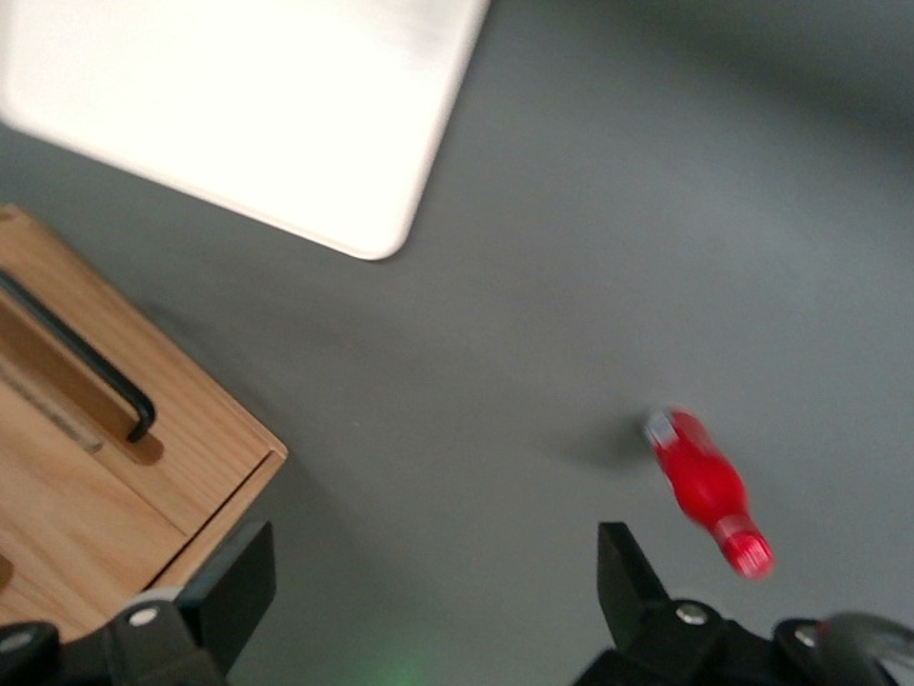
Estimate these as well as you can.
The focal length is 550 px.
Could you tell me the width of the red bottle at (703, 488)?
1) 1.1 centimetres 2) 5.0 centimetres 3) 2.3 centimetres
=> 2
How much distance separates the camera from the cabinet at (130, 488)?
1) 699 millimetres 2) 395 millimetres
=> 2
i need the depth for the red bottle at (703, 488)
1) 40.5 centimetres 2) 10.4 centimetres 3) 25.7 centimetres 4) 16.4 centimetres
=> 1
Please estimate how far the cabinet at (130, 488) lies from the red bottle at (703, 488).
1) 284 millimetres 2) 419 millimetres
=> 2
